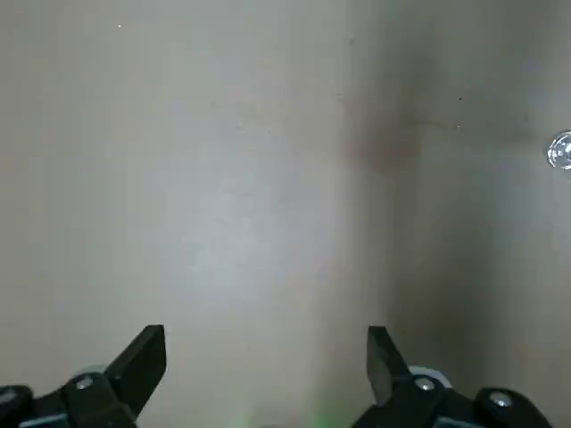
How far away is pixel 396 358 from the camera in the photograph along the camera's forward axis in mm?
113

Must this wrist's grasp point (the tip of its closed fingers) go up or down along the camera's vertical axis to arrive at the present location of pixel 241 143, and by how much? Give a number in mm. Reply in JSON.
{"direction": "up", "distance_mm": 176}

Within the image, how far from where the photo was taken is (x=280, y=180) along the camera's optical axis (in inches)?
22.81

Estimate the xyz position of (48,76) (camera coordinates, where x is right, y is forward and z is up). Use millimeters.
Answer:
(-390, 560, 234)

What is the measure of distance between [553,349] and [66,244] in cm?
90.0

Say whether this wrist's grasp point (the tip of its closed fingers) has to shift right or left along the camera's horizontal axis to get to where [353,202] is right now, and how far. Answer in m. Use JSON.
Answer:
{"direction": "right", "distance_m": 0.120}

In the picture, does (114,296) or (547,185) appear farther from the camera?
(114,296)

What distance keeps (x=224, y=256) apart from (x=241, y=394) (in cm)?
28.3

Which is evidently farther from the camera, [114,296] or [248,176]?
[114,296]

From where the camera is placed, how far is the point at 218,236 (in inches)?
23.82

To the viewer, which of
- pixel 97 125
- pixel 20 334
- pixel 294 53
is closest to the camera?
pixel 294 53

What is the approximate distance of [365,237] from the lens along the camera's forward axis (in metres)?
0.593

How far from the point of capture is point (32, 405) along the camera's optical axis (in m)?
0.097

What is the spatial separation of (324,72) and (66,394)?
53.9 cm

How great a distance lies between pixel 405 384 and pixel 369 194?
0.497 meters

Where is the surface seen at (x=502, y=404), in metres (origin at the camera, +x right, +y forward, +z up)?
(0.055, 0.087, -0.047)

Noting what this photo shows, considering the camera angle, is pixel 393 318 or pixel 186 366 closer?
pixel 393 318

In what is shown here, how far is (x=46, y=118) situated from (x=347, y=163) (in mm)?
508

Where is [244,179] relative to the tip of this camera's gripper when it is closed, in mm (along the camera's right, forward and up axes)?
(-62, 426, 117)

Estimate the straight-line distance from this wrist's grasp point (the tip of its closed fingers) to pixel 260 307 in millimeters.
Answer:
487

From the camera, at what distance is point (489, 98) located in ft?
1.762

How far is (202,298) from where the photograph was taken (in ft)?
2.069

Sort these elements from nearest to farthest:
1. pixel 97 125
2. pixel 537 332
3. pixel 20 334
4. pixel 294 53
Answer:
pixel 294 53
pixel 97 125
pixel 537 332
pixel 20 334

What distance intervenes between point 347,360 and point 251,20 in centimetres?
60.6

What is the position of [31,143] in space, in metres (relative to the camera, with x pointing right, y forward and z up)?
(-0.435, 0.584, 0.129)

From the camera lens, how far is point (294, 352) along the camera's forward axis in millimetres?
645

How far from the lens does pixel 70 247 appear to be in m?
0.621
